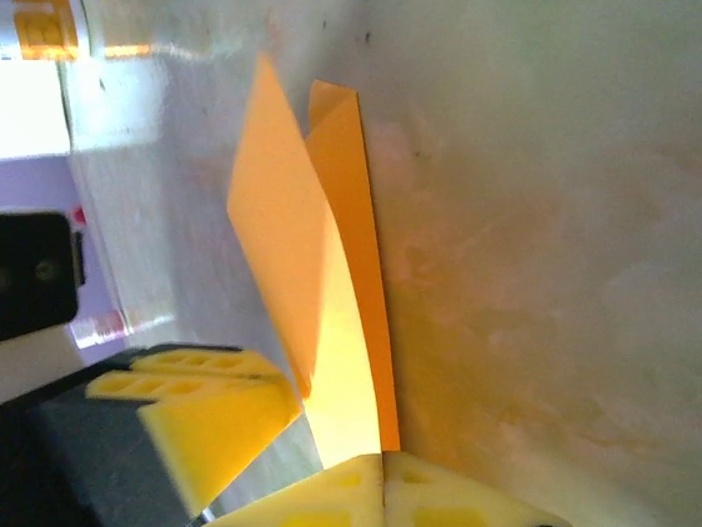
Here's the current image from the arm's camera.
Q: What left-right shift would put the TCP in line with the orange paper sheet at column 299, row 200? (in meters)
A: 0.02 meters to the left
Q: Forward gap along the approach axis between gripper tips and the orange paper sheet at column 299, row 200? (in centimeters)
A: 6 centimeters
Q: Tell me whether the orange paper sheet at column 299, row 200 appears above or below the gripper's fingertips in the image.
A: above
